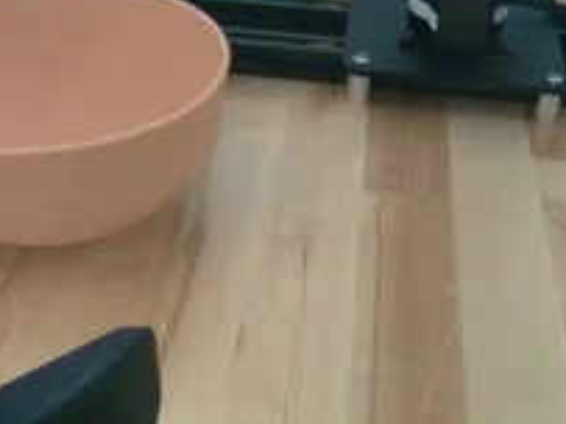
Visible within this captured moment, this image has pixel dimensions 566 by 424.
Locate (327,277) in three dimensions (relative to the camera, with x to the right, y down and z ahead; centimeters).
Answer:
(2.0, 2.8, 38.6)

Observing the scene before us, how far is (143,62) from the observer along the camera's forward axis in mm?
430

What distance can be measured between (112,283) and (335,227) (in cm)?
10.1

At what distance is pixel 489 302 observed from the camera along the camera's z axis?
37.4 cm

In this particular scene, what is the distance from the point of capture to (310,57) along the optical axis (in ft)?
1.692

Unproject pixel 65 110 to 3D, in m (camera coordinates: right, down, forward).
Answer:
(-0.100, -0.048, 0.443)

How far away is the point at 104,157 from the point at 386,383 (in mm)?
131

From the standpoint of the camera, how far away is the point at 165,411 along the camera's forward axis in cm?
32.6

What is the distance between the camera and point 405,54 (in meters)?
0.495

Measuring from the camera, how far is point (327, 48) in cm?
51.7

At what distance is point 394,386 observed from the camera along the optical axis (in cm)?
33.6

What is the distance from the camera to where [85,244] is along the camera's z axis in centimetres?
39.8

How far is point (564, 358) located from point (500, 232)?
0.080 meters

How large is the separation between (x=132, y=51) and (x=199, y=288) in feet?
0.407

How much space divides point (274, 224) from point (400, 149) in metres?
0.091

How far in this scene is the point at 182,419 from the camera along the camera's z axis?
32.3cm

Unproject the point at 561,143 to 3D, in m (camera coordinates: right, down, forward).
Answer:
(0.152, -0.037, 0.475)
